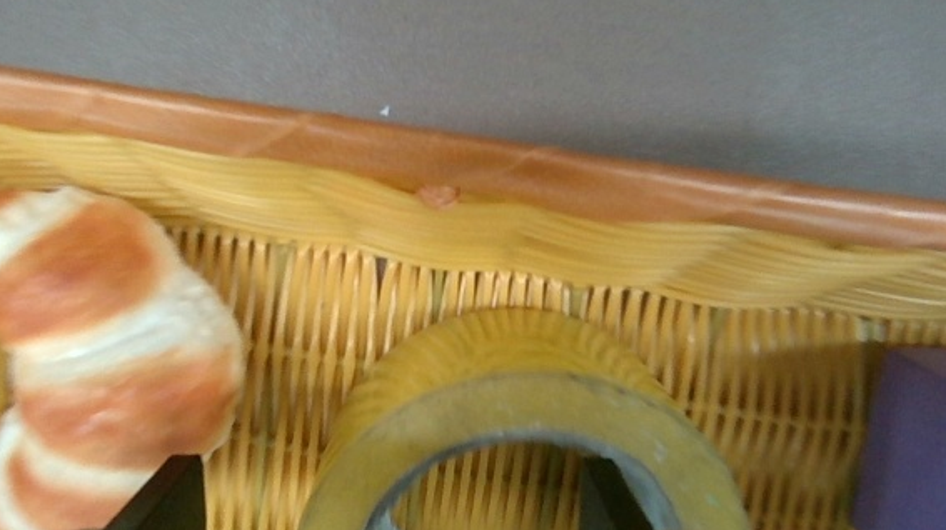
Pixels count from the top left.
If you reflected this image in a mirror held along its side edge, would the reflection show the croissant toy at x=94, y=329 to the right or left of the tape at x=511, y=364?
right

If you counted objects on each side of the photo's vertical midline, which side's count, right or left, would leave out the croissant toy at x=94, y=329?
right

